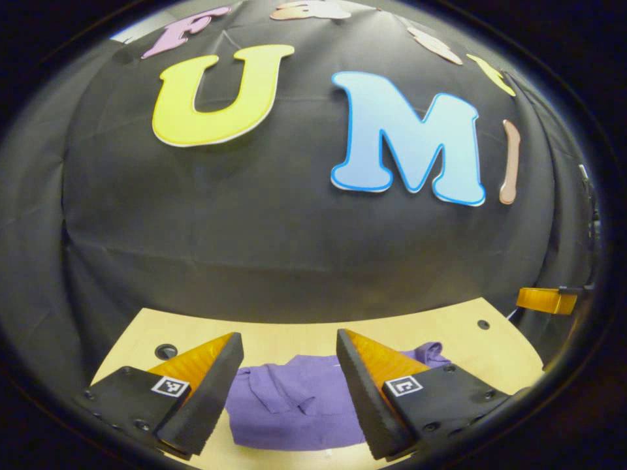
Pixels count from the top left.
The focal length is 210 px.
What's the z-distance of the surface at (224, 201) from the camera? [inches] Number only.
14.4
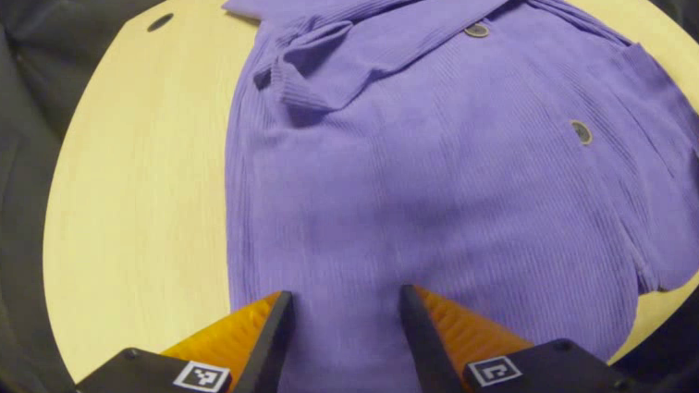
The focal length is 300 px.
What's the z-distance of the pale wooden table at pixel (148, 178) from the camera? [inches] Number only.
9.1
